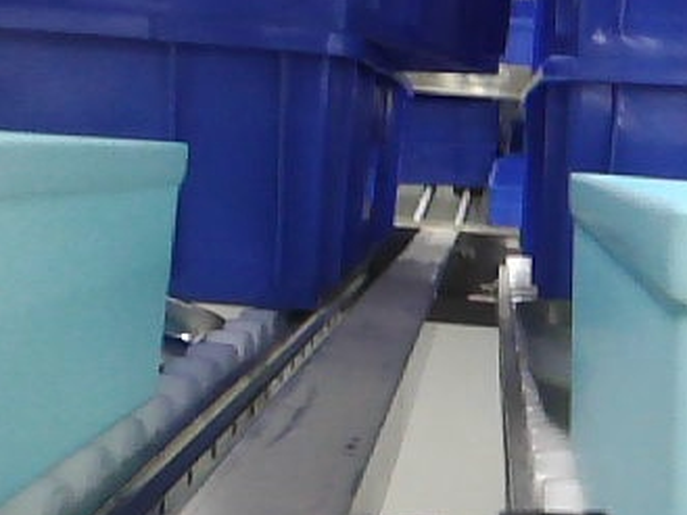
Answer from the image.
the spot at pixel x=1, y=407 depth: 12.4 inches.
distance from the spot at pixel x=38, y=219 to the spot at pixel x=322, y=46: 12.6 inches.
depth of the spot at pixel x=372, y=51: 26.8 inches.
